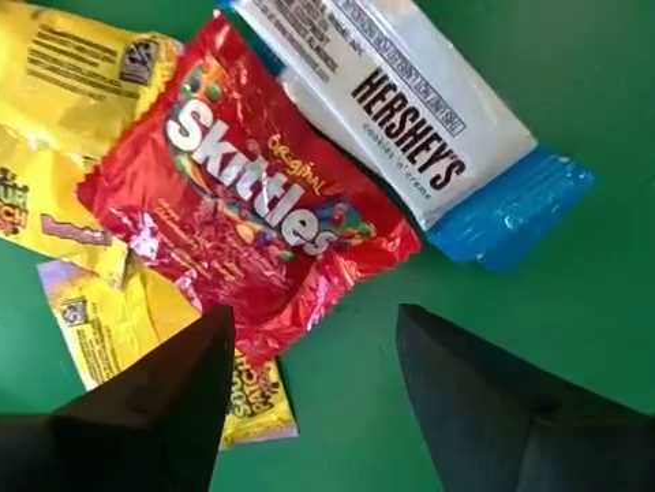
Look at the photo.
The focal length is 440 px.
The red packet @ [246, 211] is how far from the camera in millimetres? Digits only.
120
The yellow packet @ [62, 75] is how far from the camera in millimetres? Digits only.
126
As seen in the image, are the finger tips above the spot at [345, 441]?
yes
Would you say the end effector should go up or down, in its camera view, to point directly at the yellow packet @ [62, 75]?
up
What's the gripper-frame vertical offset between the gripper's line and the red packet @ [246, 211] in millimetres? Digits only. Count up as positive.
24
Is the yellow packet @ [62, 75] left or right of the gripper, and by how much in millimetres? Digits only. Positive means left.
73
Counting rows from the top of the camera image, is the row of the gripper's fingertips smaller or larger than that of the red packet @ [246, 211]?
larger
